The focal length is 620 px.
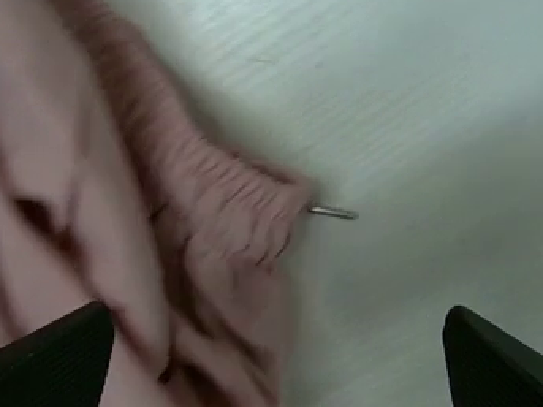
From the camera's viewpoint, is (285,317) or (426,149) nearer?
(426,149)

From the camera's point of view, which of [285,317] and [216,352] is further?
[285,317]

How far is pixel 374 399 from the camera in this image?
0.763 ft

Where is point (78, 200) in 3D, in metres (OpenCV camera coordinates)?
(-0.054, -0.001, 0.177)

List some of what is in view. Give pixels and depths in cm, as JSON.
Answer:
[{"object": "gathered waistband", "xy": [192, 179], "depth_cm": 19.7}]

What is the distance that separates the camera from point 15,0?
0.562 ft

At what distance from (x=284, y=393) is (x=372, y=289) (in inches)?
2.24

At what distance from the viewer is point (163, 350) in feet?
0.61

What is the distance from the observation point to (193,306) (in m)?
0.20

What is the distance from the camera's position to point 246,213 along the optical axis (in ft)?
0.62

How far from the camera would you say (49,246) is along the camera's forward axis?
177mm

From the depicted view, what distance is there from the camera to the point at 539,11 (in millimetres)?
189

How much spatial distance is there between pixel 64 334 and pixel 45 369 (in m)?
0.01

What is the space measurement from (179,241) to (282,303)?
0.04 meters

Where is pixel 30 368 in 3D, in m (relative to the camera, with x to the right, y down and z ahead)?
(-0.041, 0.028, 0.107)

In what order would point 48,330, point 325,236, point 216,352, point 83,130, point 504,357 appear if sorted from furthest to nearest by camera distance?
point 325,236
point 216,352
point 83,130
point 48,330
point 504,357

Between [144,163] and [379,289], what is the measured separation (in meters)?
0.09

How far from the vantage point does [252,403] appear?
197mm
